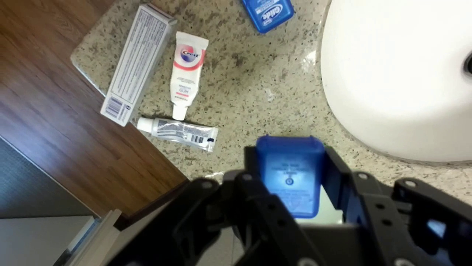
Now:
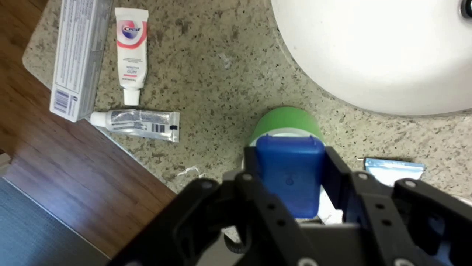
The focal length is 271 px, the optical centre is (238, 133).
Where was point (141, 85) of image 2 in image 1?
[190, 104]
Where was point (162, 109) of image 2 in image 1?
[203, 124]
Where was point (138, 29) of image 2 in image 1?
[196, 55]
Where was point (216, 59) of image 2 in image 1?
[261, 92]
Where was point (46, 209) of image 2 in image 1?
[21, 152]
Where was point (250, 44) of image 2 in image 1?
[294, 86]
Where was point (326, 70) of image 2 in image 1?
[352, 116]
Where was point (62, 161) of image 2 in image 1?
[42, 107]
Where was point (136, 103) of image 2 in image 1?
[183, 118]
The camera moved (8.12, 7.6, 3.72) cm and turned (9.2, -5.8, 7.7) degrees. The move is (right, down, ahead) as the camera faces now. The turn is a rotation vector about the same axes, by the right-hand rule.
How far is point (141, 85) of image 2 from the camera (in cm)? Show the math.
Match in image 1: (190, 104)
Lens distortion: small
With the camera's turn undone = (190, 104) rotated by (-9.2, 5.8, -7.7) degrees = (217, 152)
Disparity in x = 217 - 141 = 76 px
Pixels from centre = 217 - 238 = -21 px
Depth = (focal length * move right - pixels from centre * move ahead) / disparity = (271 * 8.12 - (-21) * 3.72) / 76 = (2200.52 - (-78.12)) / 76 = 2278.64 / 76 = 30.0 cm
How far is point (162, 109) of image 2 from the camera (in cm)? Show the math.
Match in image 1: (203, 124)
Lens distortion: small
With the camera's turn undone = (203, 124) rotated by (-9.2, 5.8, -7.7) degrees = (232, 170)
Disparity in x = 232 - 162 = 70 px
Pixels from centre = 232 - 238 = -6 px
Depth = (focal length * move right - pixels from centre * move ahead) / disparity = (271 * 8.12 - (-6) * 3.72) / 70 = (2200.52 - (-22.32)) / 70 = 2222.84 / 70 = 31.8 cm
